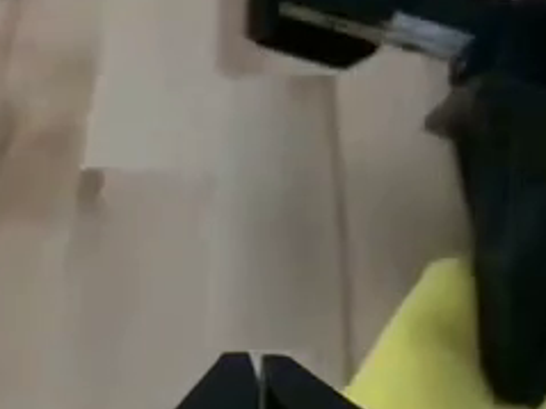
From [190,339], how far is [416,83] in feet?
0.41

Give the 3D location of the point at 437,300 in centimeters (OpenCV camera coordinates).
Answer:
(4.7, 2.8, 21.8)

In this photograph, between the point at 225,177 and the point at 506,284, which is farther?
the point at 225,177

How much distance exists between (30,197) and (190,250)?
0.06m

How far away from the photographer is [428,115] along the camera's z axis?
26.1 cm

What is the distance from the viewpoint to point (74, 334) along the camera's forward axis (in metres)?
0.21

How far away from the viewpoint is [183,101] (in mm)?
267

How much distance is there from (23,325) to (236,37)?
0.450ft

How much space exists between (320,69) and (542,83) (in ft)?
0.36

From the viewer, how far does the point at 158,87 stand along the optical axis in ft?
0.89

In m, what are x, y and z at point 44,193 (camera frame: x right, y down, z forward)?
(-0.077, -0.004, 0.242)

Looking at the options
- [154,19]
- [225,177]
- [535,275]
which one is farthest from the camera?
[154,19]

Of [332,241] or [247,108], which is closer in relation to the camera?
[332,241]

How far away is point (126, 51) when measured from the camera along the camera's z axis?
0.28 meters

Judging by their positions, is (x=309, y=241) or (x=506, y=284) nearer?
(x=506, y=284)

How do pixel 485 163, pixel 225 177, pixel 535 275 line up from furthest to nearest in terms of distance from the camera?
pixel 225 177 > pixel 485 163 > pixel 535 275

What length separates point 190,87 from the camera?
10.66 inches

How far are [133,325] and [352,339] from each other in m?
0.06

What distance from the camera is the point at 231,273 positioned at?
0.741 ft

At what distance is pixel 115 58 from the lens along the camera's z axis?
280mm

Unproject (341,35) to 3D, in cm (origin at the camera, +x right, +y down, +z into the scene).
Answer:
(1.8, -4.7, 21.2)

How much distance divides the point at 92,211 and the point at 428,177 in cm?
11.0

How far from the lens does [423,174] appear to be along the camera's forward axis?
0.25 m
